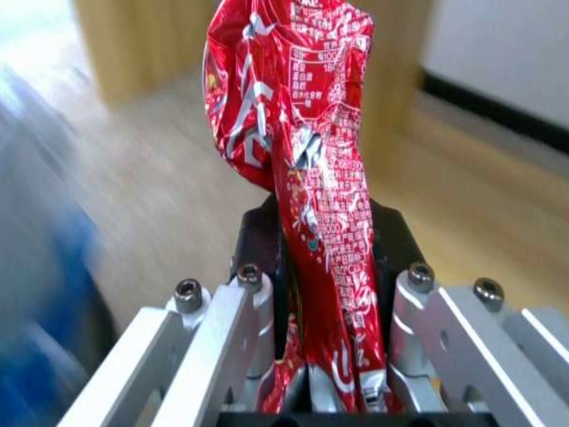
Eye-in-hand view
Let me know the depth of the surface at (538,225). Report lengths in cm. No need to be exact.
49 cm

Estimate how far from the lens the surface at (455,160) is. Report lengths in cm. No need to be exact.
58 cm

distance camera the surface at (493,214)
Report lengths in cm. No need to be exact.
50 cm

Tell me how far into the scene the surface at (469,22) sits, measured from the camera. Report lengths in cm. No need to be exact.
77 cm

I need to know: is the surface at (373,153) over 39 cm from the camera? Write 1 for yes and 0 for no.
1

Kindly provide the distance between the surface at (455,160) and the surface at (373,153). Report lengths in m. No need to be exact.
0.17 m

